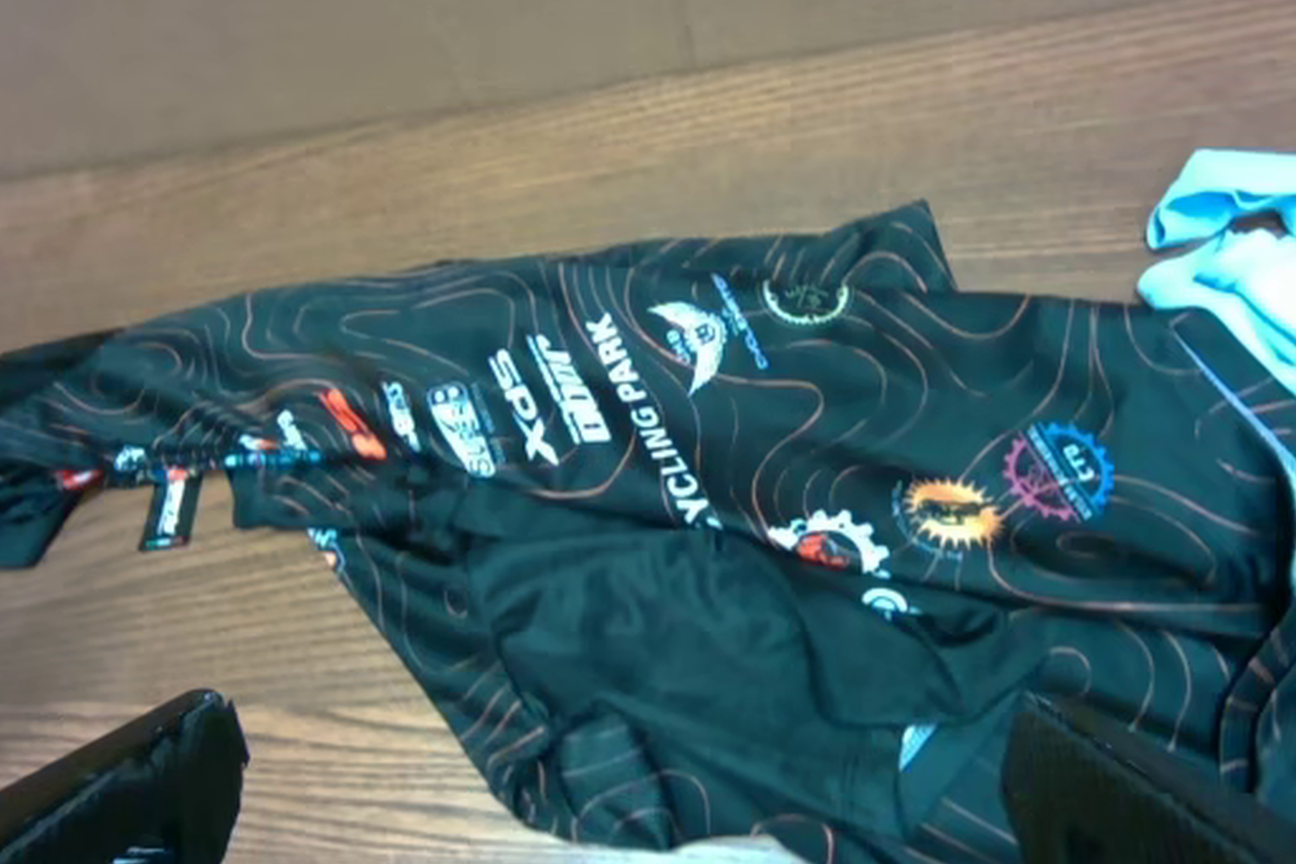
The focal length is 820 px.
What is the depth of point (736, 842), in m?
0.31
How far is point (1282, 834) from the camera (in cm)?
6.1
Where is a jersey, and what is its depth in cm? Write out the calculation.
Pixel: (749, 501)
Edges: (617, 250), (645, 845)
Size in pixels = √((645 − 617)² + (845 − 250)²) = 596 px
True size ≈ 29.0 cm
Depth = focal length × true size / size in pixels = 820 × 29.0 / 596 = 39.9 cm
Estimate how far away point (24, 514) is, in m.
0.45
